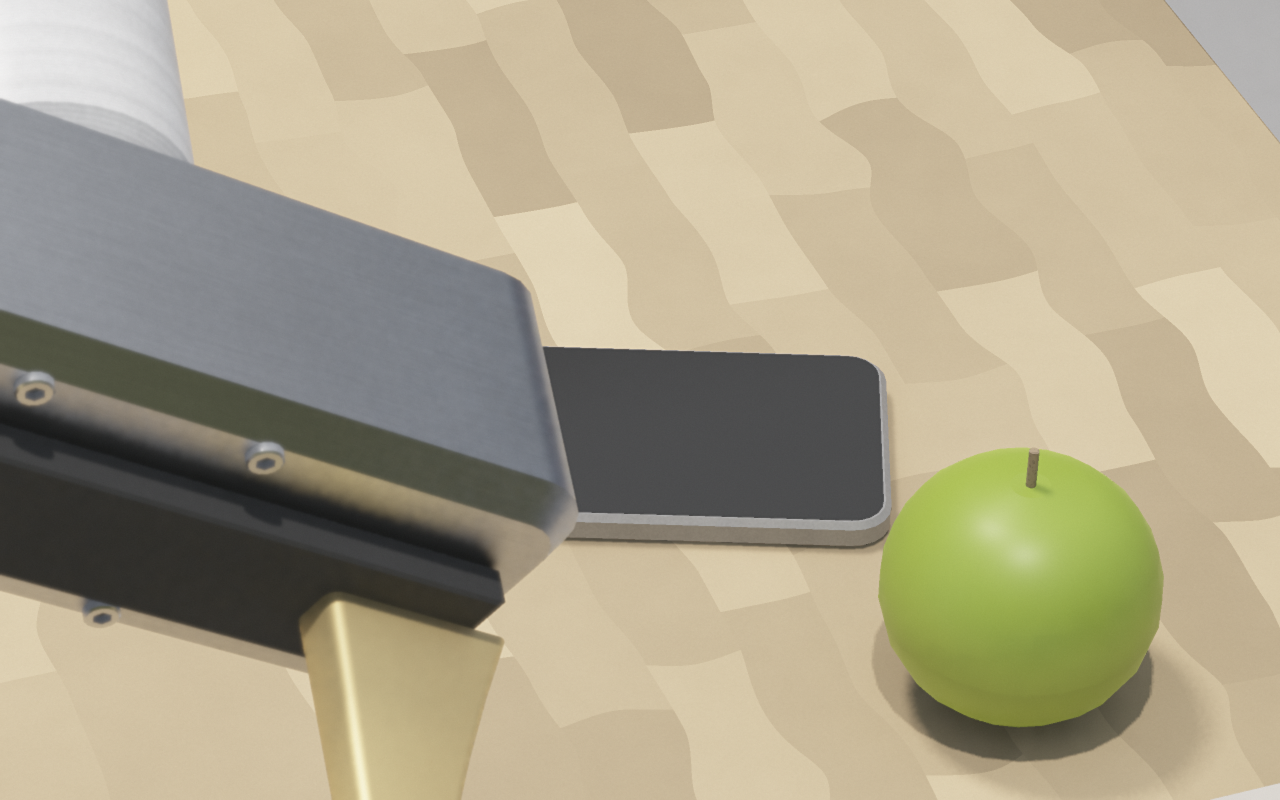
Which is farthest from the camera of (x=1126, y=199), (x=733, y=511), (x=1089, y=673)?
(x=1126, y=199)

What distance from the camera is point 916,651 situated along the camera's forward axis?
103.6cm

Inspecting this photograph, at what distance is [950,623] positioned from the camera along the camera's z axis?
1.025 m

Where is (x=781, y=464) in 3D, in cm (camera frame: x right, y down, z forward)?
(3.6, 1.6, 112.4)

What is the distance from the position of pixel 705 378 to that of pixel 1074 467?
0.140 metres

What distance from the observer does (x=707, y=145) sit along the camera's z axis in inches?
49.26

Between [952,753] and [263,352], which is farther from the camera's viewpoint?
[952,753]

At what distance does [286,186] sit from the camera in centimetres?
123.0

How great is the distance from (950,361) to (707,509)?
100 mm

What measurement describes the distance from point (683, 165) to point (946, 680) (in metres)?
0.254

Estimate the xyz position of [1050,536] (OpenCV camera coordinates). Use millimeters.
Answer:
(95, 32, 1022)

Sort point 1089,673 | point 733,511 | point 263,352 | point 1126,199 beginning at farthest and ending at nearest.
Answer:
point 1126,199
point 733,511
point 1089,673
point 263,352

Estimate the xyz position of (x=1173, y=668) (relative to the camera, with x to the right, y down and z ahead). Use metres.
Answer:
(0.130, 0.065, 1.077)

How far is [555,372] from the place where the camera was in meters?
1.152

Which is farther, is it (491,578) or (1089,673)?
(1089,673)

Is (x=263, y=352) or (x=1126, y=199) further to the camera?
(x=1126, y=199)

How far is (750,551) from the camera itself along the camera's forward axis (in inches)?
43.65

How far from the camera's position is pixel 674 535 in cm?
110.8

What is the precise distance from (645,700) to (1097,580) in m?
0.116

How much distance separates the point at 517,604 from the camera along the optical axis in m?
1.090

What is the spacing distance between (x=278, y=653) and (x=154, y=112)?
7.4 centimetres

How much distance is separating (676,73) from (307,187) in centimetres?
12.0

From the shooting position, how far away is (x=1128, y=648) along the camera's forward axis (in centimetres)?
103.1
